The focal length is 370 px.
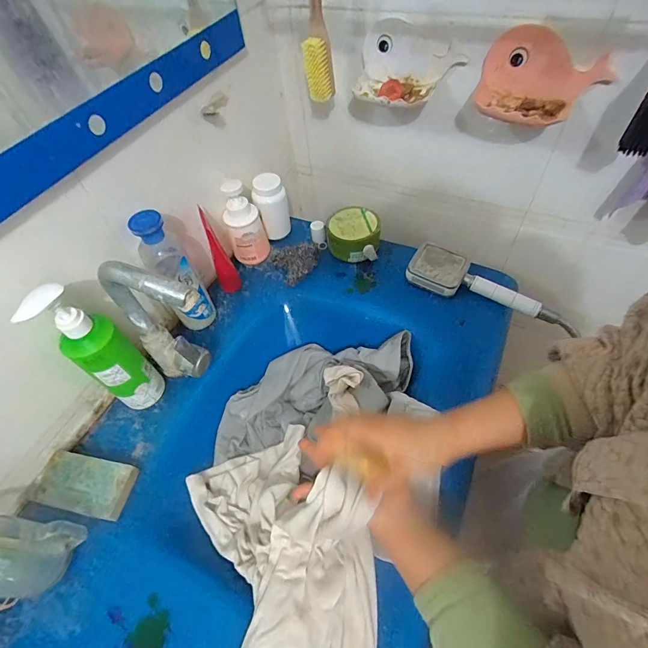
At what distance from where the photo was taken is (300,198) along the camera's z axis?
845 mm

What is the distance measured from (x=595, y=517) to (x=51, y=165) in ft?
1.888

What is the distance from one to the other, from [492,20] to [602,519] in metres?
0.581

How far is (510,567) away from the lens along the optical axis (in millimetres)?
409

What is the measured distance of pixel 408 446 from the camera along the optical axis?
1.189 feet

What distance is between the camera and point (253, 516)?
0.527 metres

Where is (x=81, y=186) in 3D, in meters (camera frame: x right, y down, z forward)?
(-0.283, -0.160, 0.437)

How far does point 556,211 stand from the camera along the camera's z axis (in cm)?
63.7

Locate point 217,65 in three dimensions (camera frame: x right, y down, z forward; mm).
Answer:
(-155, -379, 547)

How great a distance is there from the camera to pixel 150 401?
1.874 ft

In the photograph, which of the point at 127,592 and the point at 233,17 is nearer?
the point at 127,592

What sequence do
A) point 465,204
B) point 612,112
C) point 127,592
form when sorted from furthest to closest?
1. point 465,204
2. point 612,112
3. point 127,592

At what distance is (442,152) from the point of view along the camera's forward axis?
65.3 cm

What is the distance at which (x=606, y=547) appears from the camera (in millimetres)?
243

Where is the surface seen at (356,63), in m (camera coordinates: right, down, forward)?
(0.052, -0.420, 0.603)

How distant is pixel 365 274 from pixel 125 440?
1.553ft

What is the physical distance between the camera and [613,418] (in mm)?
331

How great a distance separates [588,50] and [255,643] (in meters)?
0.782

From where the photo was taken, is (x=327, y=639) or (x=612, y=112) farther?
(x=612, y=112)

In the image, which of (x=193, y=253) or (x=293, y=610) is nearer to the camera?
(x=293, y=610)

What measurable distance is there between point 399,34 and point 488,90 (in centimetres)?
15.3

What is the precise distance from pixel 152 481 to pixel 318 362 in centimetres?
30.8

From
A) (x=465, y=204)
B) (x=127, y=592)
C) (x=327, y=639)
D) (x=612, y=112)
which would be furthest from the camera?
(x=465, y=204)
